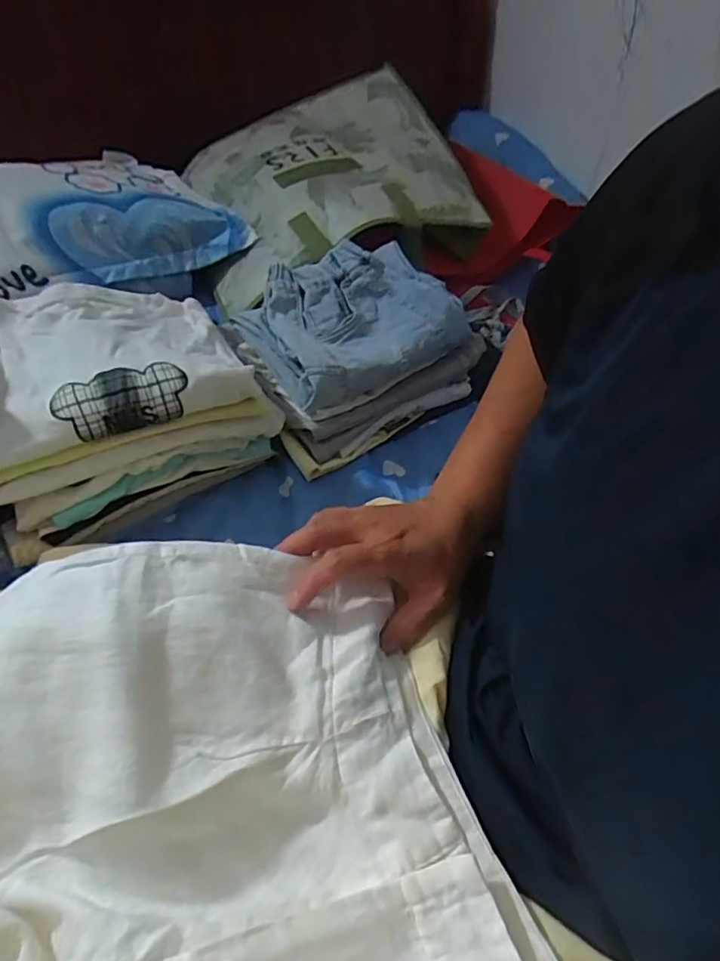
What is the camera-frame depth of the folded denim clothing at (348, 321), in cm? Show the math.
Opposite edges: (255, 370), (423, 273)
Actual size across the view ≈ 23.7 cm
Size in pixels = √((423 - 255)² + (370 - 273)²) = 194 px
Focal length ≈ 560 px
Depth = focal length × actual size / size in pixels = 560 × 23.7 / 194 = 68.4 cm
